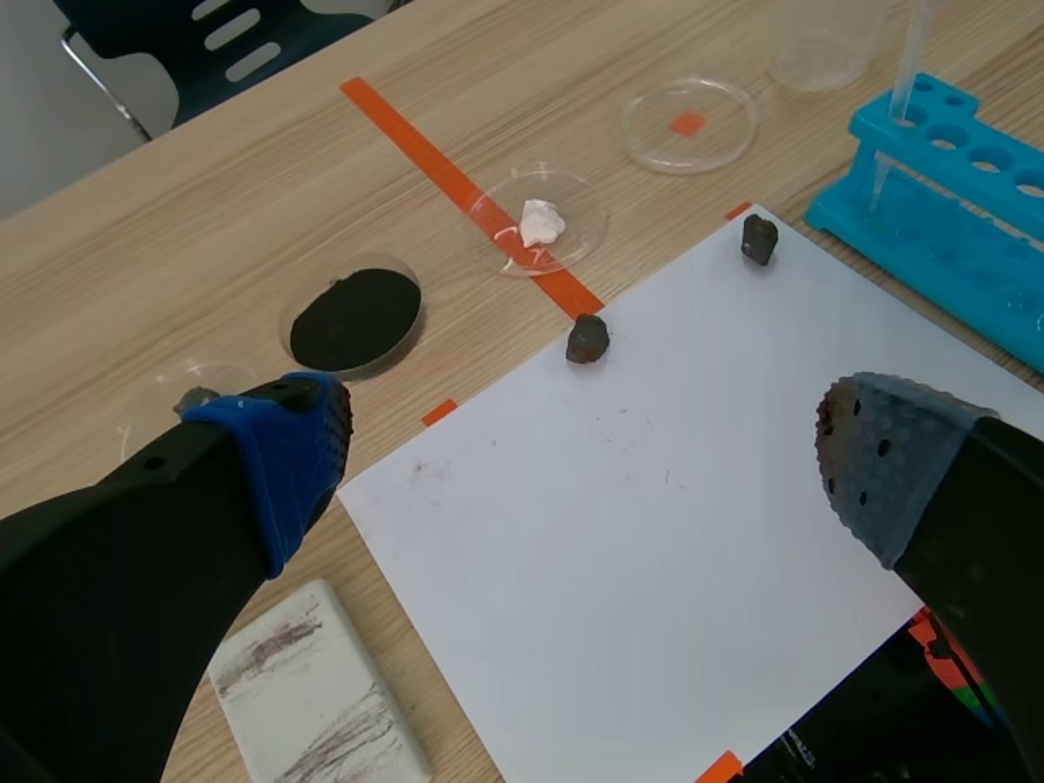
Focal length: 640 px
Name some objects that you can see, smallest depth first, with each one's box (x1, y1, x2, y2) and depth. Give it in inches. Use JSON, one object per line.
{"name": "white paper sheet", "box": [339, 219, 1044, 783], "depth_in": 11.3}
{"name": "dark rock", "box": [566, 315, 610, 364], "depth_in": 13.2}
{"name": "blue test tube rack", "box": [806, 73, 1044, 372], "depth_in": 13.4}
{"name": "dark rock", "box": [741, 214, 778, 266], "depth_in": 13.9}
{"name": "dark rock", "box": [173, 387, 222, 416], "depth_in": 14.6}
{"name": "clear petri dish", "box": [117, 359, 259, 462], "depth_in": 15.0}
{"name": "black powder", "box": [290, 269, 421, 372], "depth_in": 15.2}
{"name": "clear petri dish", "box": [279, 253, 424, 380], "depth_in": 15.2}
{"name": "white rock", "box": [519, 199, 566, 248], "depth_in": 15.3}
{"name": "clear plastic cup", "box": [767, 0, 892, 91], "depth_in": 16.2}
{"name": "clear petri dish", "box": [468, 163, 608, 276], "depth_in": 16.3}
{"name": "clear petri dish", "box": [623, 77, 757, 175], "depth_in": 17.1}

